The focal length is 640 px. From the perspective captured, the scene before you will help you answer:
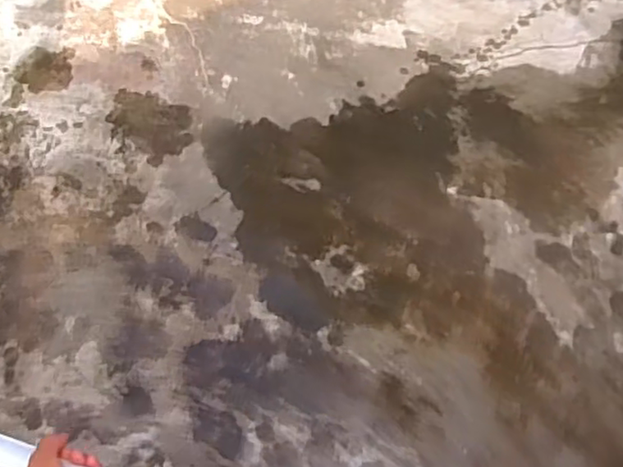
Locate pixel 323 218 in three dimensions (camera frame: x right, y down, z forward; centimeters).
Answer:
(2.0, -4.2, 166.5)

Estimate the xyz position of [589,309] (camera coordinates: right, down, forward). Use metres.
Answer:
(0.626, 0.170, 1.590)

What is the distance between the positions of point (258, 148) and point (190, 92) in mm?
280

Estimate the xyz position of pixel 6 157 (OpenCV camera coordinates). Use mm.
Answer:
(-852, -214, 1661)

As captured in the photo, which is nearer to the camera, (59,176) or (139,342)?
(139,342)

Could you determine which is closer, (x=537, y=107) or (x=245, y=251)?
(x=245, y=251)

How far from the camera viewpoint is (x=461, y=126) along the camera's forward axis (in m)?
1.811

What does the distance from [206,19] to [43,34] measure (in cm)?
50.9

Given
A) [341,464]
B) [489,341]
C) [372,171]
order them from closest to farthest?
[341,464], [489,341], [372,171]

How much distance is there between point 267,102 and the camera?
1811 millimetres

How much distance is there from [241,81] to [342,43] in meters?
0.329

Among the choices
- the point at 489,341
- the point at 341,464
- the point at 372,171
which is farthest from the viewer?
the point at 372,171

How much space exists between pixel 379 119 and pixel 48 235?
95.8cm

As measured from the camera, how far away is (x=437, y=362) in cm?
151.6

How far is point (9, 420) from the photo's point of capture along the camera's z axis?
138.1 centimetres

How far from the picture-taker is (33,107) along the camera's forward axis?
174.0 centimetres

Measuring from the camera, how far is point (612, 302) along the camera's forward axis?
1.598 metres

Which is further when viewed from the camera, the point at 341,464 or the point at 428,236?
the point at 428,236

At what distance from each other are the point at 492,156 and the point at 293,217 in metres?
0.565

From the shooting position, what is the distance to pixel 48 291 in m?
1.522

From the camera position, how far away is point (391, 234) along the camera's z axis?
65.09 inches

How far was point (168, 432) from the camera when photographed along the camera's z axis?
140.4cm

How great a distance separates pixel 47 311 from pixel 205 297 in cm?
39.2
